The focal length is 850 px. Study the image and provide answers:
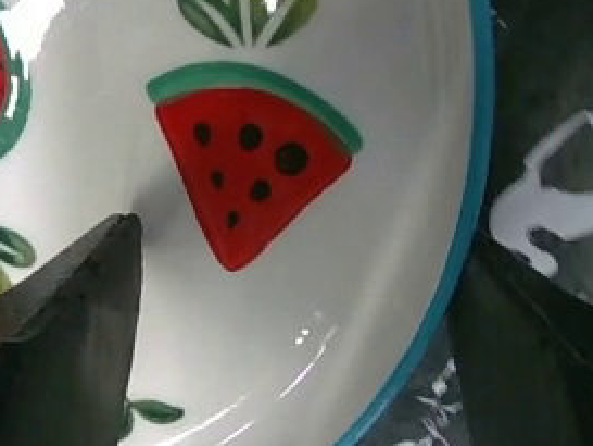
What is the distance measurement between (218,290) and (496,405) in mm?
61

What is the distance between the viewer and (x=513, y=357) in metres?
0.10

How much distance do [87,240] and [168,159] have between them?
0.02m

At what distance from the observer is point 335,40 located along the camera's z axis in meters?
0.14

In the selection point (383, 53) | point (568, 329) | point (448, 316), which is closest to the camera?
point (568, 329)

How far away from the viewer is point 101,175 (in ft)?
0.50

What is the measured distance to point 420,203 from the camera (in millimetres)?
145

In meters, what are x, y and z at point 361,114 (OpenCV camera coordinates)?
(0.011, -0.018, 0.139)

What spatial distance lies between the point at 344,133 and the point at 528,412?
5.9 cm

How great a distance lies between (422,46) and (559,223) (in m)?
0.04

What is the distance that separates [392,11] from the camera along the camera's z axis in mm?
131

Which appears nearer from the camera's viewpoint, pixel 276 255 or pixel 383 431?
pixel 276 255

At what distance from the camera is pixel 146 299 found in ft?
0.53

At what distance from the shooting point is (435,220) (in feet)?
0.48

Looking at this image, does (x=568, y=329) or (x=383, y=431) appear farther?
(x=383, y=431)

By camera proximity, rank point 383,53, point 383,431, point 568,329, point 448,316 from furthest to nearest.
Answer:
1. point 383,431
2. point 448,316
3. point 383,53
4. point 568,329

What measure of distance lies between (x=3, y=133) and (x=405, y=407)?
94 mm

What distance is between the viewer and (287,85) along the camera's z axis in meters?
0.14

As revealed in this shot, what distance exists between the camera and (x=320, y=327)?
0.16 metres

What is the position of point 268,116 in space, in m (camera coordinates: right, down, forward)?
(-0.005, -0.018, 0.142)

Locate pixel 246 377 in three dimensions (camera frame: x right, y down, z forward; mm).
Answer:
(-10, 29, 168)

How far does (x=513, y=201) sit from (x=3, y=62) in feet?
0.30
